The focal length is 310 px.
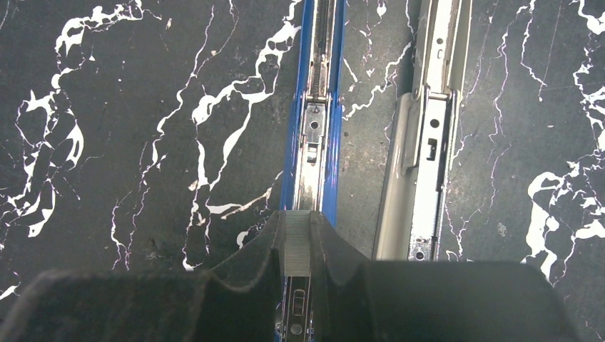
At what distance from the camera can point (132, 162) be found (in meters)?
0.199

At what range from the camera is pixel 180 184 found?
0.197 m

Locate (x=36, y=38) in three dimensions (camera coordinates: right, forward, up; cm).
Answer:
(-18.1, 20.8, 9.2)

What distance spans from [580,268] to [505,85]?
11.9 centimetres

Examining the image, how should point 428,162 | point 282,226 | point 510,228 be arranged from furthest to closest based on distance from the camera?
point 510,228
point 428,162
point 282,226

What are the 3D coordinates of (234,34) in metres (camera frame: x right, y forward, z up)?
(-0.045, 0.201, 0.091)

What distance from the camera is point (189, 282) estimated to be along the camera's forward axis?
40 mm

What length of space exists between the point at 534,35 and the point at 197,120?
0.220 m

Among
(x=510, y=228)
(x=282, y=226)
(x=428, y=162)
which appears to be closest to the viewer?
(x=282, y=226)

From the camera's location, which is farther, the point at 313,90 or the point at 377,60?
the point at 377,60

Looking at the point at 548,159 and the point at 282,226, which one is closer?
the point at 282,226

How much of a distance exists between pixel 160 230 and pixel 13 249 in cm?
9.9

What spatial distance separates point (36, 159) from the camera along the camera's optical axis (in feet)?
0.663

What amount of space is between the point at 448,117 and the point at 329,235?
0.345 ft

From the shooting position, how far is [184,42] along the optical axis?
203 mm

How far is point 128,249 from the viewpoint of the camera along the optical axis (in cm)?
19.6

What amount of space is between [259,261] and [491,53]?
19.7cm

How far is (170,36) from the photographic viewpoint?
203 millimetres

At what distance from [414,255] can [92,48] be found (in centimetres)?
24.0

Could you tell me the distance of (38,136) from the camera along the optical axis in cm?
20.3

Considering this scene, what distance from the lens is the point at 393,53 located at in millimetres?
196

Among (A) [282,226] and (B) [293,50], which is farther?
(B) [293,50]

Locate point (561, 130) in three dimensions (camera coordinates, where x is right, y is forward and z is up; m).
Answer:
(0.159, 0.188, 0.027)
